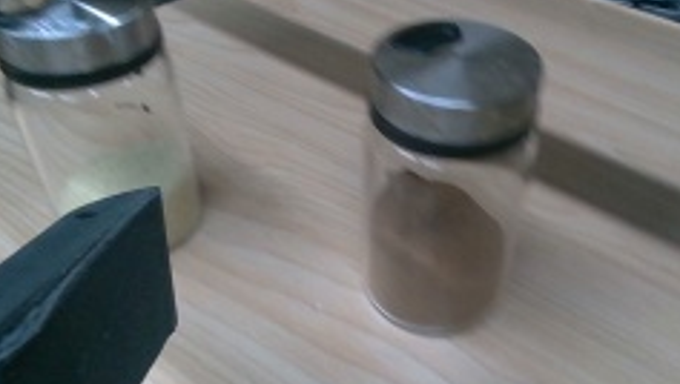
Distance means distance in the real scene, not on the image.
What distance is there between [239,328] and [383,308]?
2.18 inches

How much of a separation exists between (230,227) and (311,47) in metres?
0.163

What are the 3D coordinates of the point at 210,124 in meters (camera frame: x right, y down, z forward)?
(-0.068, -0.036, 0.342)

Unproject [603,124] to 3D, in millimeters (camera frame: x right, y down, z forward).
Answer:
(149, -38, 338)

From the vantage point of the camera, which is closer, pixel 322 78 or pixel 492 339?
pixel 492 339

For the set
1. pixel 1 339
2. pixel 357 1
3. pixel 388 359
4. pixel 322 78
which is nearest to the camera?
pixel 1 339

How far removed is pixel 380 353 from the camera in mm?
235

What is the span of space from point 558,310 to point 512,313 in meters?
0.019

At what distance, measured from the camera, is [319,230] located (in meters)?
0.283

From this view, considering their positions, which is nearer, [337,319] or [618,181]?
[337,319]

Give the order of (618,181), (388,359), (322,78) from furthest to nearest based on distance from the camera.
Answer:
(322,78) → (618,181) → (388,359)

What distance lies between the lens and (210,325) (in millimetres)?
248

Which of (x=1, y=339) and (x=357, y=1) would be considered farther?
(x=357, y=1)

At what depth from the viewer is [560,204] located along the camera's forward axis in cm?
29.0

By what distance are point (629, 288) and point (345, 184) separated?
136mm

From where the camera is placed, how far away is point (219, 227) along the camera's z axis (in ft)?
0.938

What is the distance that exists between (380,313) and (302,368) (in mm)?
37

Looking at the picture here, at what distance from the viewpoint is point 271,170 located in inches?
12.34

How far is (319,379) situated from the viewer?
0.749 ft

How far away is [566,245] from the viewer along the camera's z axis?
272 mm

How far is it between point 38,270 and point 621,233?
262mm

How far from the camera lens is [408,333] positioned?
9.49 inches

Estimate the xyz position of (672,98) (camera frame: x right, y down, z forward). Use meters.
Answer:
(0.202, -0.056, 0.357)
